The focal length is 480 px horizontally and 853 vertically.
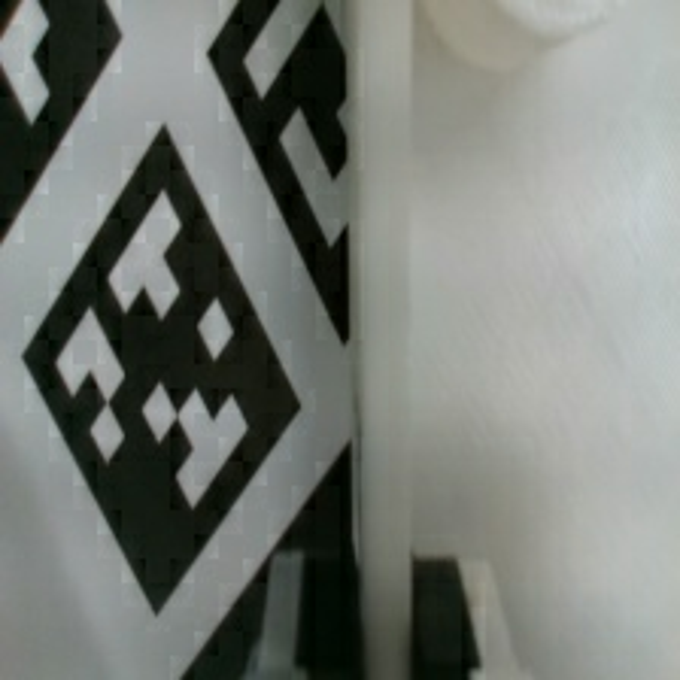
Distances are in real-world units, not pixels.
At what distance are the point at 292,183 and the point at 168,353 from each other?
38 millimetres

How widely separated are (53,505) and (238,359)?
0.052 meters

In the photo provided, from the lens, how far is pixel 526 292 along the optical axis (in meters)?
0.111

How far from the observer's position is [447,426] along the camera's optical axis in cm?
11.4

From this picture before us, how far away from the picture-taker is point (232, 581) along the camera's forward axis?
0.393 feet

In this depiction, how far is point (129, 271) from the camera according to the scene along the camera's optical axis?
4.46 inches

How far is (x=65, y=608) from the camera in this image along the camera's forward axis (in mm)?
122

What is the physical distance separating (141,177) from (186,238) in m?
0.013

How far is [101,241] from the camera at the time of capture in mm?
113

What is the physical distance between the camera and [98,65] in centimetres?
10.9

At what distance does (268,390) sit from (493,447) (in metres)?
0.054

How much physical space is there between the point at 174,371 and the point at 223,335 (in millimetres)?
13

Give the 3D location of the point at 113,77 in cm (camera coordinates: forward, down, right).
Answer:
(10.9, -3.3, -5.2)

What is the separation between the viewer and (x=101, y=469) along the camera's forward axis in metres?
0.118

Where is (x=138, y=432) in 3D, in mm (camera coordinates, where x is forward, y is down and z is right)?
(117, 13, -50)

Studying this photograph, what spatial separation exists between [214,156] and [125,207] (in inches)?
0.86

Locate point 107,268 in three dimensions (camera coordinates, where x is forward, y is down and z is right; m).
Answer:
(0.113, -0.009, -0.056)

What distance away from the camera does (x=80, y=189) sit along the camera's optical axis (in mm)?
112
